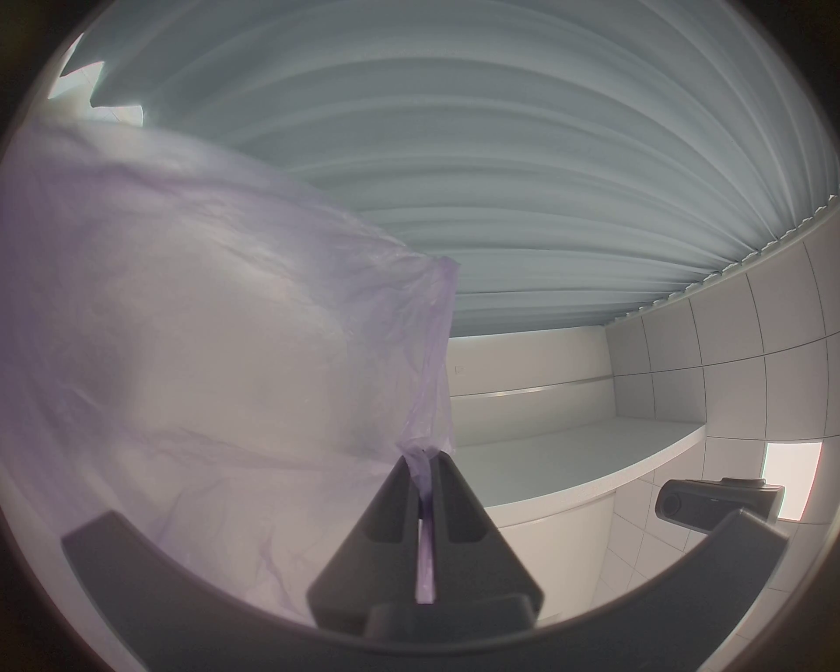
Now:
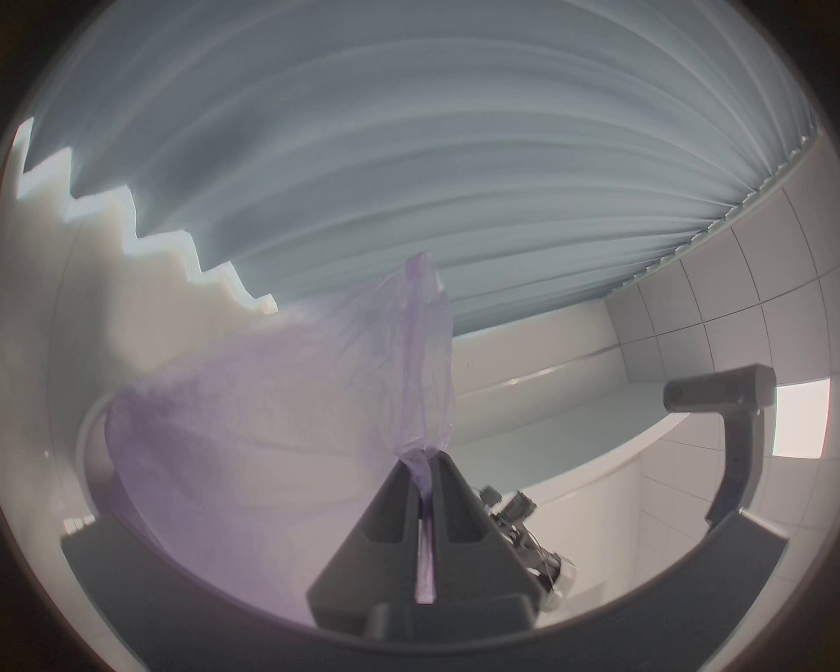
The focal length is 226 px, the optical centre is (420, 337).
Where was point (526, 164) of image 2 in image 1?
[541, 142]
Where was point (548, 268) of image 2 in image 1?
[553, 277]
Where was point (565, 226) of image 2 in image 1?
[577, 228]
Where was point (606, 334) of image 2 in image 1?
[601, 362]
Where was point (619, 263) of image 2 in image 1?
[627, 287]
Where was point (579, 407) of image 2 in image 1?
[561, 432]
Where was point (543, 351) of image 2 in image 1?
[534, 369]
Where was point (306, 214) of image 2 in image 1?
[300, 155]
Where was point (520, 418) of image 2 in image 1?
[499, 433]
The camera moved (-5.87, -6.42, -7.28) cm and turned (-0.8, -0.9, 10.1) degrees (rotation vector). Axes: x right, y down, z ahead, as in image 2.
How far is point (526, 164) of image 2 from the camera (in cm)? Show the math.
Same point in image 1: (541, 142)
Lens distortion: too large to triangulate
Depth ≈ 42.6 cm
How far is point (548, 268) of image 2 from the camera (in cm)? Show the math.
Same point in image 1: (553, 277)
Lens distortion: too large to triangulate
Depth ≈ 104.7 cm
